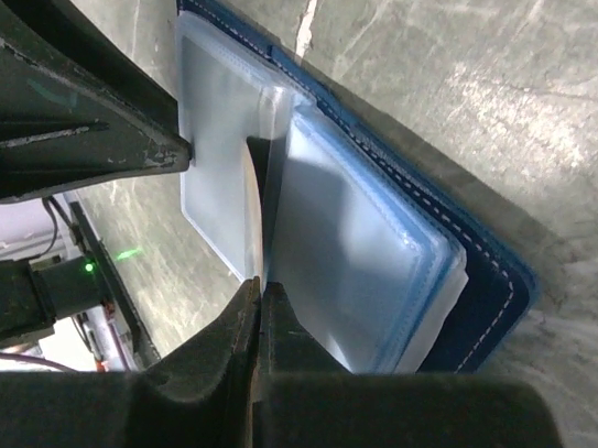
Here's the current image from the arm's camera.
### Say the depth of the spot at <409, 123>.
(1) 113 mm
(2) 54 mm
(1)

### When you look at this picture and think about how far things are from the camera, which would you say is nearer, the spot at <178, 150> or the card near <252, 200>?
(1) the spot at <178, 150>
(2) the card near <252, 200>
(2)

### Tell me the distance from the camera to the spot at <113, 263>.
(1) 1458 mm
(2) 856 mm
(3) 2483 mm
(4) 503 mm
(4)

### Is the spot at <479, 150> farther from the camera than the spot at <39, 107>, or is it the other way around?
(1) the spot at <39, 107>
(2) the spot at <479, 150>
(1)

